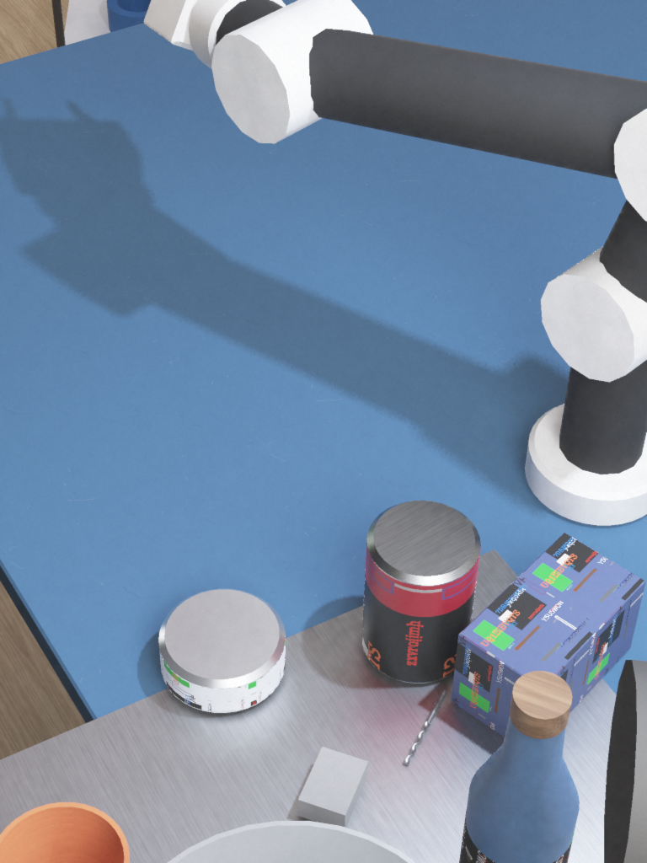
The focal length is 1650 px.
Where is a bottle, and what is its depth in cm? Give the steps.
Pixel: (525, 782)
Edges: (483, 764), (571, 776)
Apparent size = sqrt((571 - 483)**2 + (776 - 764)**2) = 89 px
Actual size ~ 4.7 cm
Depth = focal length * actual size / apparent size = 1650 * 4.7 / 89 = 87.1 cm
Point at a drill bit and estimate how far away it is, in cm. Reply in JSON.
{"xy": [426, 725], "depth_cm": 109.4}
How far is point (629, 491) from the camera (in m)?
1.209
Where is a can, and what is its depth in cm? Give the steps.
Pixel: (222, 651)
Edges: (159, 650), (285, 650)
Apparent size = 285 - 159 = 126 px
Actual size ~ 8.3 cm
Depth = focal length * actual size / apparent size = 1650 * 8.3 / 126 = 108.7 cm
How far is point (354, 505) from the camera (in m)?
1.242
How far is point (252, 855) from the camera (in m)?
0.925
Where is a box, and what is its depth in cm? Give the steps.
Pixel: (548, 629)
Edges: (474, 716), (616, 563)
Apparent size = sqrt((616 - 474)**2 + (716 - 563)**2) = 209 px
Actual size ~ 13.9 cm
Depth = focal length * actual size / apparent size = 1650 * 13.9 / 209 = 109.7 cm
